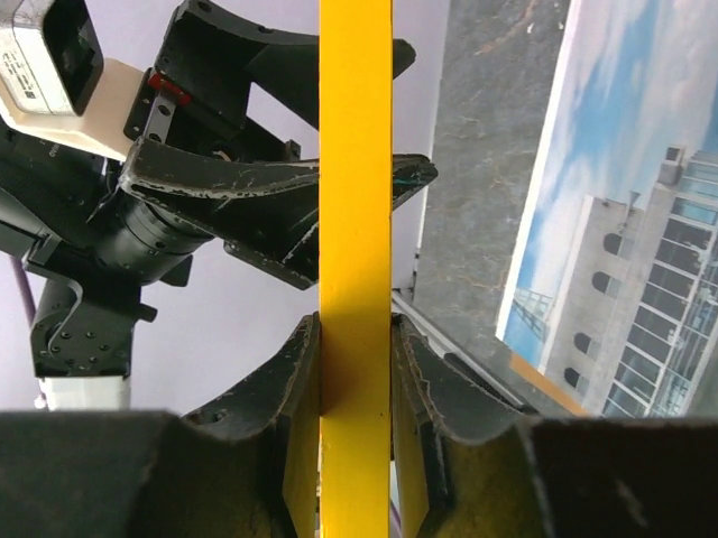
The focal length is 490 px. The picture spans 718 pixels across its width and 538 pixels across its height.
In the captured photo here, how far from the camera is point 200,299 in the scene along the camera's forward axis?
2.461ft

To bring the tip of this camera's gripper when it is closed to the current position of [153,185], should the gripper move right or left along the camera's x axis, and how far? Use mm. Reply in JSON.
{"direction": "left", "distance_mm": 77}

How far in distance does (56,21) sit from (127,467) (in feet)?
0.693

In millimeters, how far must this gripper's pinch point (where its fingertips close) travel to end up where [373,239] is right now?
30

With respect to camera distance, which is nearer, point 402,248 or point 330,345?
point 330,345

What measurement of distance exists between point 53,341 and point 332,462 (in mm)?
240

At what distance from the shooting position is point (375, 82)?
0.132 m

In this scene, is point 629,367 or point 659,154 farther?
point 629,367

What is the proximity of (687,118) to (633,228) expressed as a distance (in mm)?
88

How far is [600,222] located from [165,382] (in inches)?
25.90

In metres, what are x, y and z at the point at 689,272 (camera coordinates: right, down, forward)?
(0.237, 0.003, 0.343)

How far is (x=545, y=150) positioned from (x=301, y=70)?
30.5cm

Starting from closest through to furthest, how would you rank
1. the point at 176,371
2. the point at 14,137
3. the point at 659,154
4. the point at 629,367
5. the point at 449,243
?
the point at 14,137 < the point at 659,154 < the point at 629,367 < the point at 449,243 < the point at 176,371

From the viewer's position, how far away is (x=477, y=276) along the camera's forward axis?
0.602 meters

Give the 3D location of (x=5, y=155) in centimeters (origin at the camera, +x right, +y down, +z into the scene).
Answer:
(-17.5, -5.6, 24.0)

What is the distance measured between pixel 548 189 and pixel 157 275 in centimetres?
36.9

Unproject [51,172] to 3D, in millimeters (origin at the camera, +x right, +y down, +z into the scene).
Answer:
(-159, -50, 251)

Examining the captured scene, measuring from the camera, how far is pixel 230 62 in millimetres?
263

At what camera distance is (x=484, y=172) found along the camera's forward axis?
585mm

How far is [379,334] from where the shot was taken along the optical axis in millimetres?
134

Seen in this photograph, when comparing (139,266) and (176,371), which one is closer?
(139,266)

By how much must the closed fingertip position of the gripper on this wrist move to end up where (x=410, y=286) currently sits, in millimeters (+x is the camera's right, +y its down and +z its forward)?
(85, 12, 658)

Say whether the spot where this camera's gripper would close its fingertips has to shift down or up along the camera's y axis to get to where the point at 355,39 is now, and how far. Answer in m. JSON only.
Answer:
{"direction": "up", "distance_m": 0.079}

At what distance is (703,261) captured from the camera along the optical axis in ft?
1.093

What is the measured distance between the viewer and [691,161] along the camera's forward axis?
1.119 feet

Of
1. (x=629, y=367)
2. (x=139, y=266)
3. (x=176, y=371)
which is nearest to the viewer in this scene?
(x=139, y=266)

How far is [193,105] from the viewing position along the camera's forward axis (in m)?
0.240
